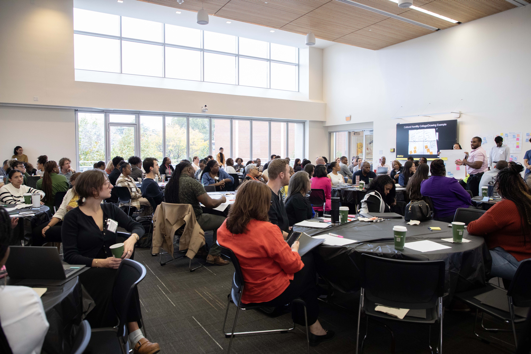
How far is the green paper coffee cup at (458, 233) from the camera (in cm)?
239.1
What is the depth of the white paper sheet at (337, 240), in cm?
248.6
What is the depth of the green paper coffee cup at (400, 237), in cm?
224.2
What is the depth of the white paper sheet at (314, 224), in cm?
305.3
